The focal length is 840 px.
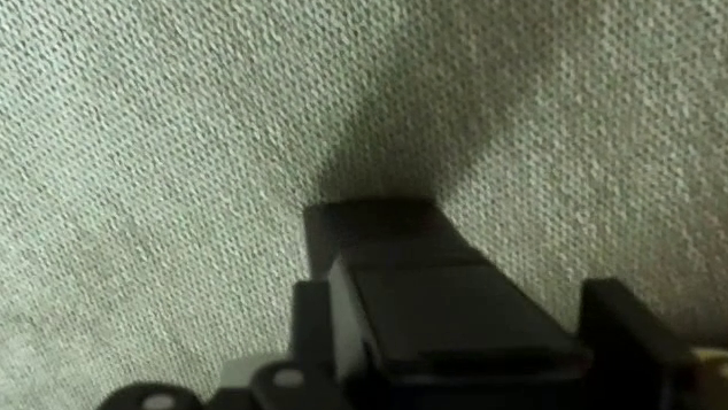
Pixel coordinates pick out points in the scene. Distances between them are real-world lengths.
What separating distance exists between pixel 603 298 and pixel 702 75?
0.154 m

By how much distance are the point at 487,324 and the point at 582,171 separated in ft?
0.530

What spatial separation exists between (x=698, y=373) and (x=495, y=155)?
0.181 metres

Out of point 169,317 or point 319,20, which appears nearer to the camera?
point 319,20

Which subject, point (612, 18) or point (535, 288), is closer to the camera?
point (612, 18)

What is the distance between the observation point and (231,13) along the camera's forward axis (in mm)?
279

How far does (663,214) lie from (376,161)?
10.7 centimetres

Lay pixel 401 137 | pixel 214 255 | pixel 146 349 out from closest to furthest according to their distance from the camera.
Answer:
pixel 401 137 → pixel 214 255 → pixel 146 349

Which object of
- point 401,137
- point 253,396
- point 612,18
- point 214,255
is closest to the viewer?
point 253,396

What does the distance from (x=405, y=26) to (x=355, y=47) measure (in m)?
0.018

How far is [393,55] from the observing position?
0.285 m

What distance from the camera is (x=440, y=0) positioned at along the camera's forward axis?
274mm

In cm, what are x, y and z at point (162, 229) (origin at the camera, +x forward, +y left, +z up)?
(33.2, 8.1, -1.0)

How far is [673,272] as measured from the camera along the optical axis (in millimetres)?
332

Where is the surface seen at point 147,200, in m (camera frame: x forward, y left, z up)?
(0.324, 0.085, 0.002)

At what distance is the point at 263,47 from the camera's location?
285 mm

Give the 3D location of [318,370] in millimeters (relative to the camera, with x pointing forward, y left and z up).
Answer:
(127, 7, -25)

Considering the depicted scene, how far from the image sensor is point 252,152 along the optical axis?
0.309 m

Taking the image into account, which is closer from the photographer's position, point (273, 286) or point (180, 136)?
point (180, 136)

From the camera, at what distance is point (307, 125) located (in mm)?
302

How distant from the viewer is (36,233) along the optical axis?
33.7 centimetres

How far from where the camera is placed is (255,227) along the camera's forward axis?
329 mm

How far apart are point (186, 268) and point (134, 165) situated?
2.02 inches
